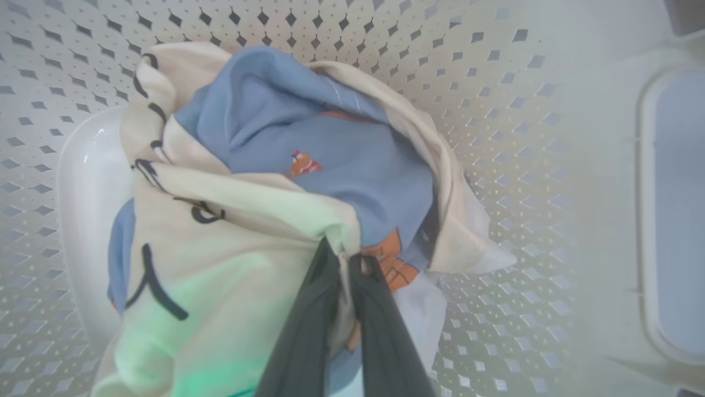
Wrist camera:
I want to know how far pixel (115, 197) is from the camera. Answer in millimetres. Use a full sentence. Pixel (115, 197) lies at roughly 162 mm from the camera.
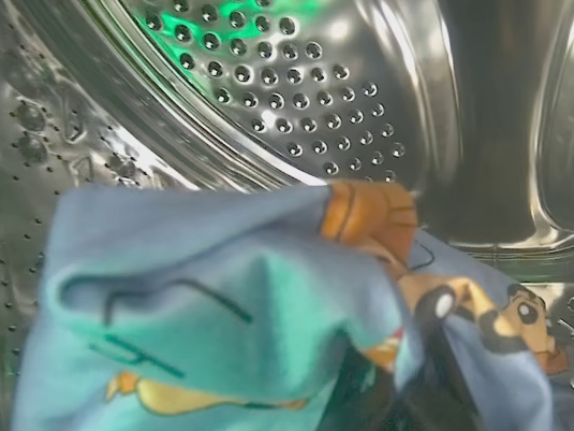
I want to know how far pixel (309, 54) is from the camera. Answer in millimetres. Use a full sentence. Pixel (309, 54) lies at roughly 290 mm from the camera.
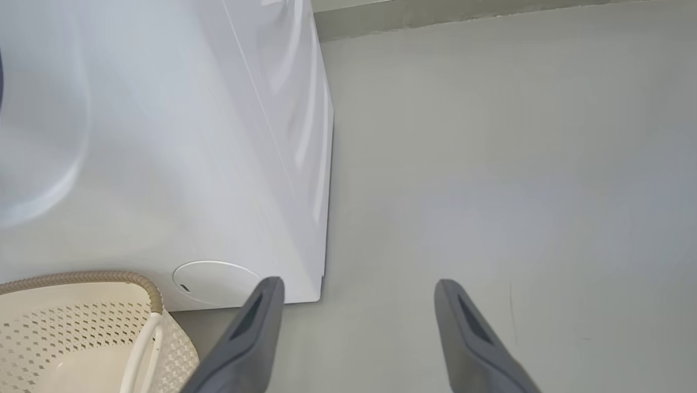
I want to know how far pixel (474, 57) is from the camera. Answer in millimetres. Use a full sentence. Pixel (474, 57) lies at roughly 808 mm from the camera.
